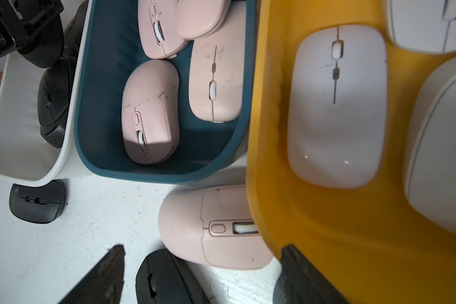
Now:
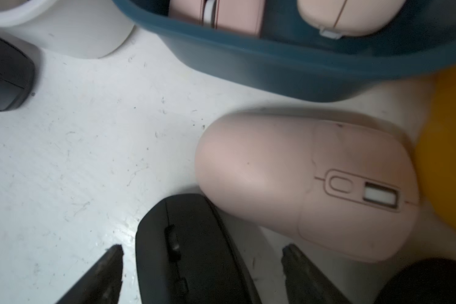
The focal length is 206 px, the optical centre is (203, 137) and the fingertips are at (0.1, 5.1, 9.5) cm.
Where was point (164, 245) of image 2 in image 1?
[148, 288]
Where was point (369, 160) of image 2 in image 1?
[236, 207]
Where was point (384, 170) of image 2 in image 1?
[245, 211]
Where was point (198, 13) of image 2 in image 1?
[136, 140]
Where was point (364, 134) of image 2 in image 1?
[233, 190]
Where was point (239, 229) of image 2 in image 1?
[194, 266]
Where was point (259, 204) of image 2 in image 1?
[185, 250]
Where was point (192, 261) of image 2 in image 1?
[163, 294]
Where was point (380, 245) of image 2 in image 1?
[257, 257]
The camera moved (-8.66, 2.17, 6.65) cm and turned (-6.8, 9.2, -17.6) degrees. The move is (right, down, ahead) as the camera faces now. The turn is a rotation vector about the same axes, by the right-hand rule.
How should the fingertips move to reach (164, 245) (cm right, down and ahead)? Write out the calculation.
In image 1: (148, 288)
Lens distortion: small
With the camera's turn undone = (148, 288) rotated by (6.8, -9.2, 17.6) degrees = (76, 235)
Disparity in x = 76 − 164 = -88 px
Pixels from centre = 76 − 203 = -127 px
Depth = (focal length × move right − pixels from centre × move ahead) / disparity = (206 × (-8.66) − (-127) × 6.65) / (-88) = (-1783.96 − (-844.55)) / (-88) = -939.41 / (-88) = 10.7 cm
Right of the camera ≈ -2.0 cm
Down from the camera ≈ 5.2 cm
Offset = (right, down, depth) − fingertips = (-2.0, 5.2, 10.7) − (0.1, 5.1, 9.5) = (-2.1, 0.1, 1.2) cm
If I closed now, would that point be between the fingertips? maybe
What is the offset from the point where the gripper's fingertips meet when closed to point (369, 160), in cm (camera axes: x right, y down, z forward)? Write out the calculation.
In image 1: (236, 207)
Lens distortion: small
With the camera's turn undone = (236, 207) rotated by (6.8, -9.2, 17.6) degrees = (184, 182)
Disparity in x = 184 − 369 = -185 px
Pixels from centre = 184 − 203 = -19 px
Depth = (focal length × move right − pixels from centre × move ahead) / disparity = (206 × (-8.66) − (-19) × 6.65) / (-185) = (-1783.96 − (-126.35)) / (-185) = -1657.61 / (-185) = 9.0 cm
Right of the camera = (x − centre x) × depth / focal length = (369 − 203) × 9.0 / 206 = 7.3 cm
Down from the camera = (y − centre y) × depth / focal length = (160 − 137) × 9.0 / 206 = 1.0 cm
Offset = (right, down, depth) − fingertips = (7.3, 1.0, 9.0) − (0.1, 5.1, 9.5) = (7.2, -4.1, -0.5) cm
If I closed now, would that point be between the fingertips? no
